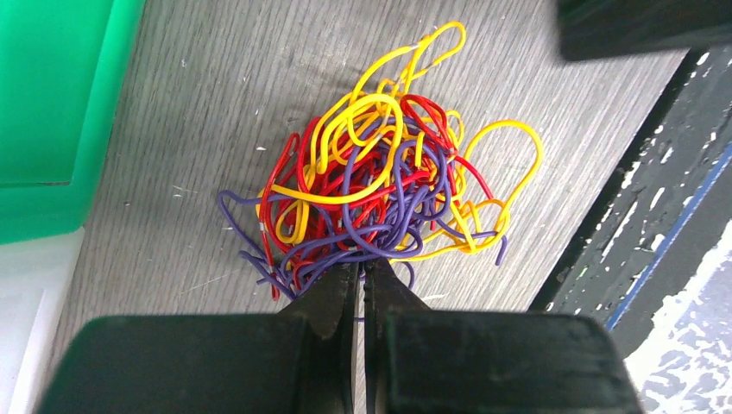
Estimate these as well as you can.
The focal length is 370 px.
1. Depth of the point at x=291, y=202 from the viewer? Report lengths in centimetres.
About 13.0 centimetres
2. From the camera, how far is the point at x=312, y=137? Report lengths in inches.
About 4.8 inches
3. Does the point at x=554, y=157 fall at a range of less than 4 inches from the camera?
No
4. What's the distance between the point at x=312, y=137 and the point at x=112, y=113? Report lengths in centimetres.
About 5.5 centimetres
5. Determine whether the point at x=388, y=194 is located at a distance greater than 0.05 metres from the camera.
Yes
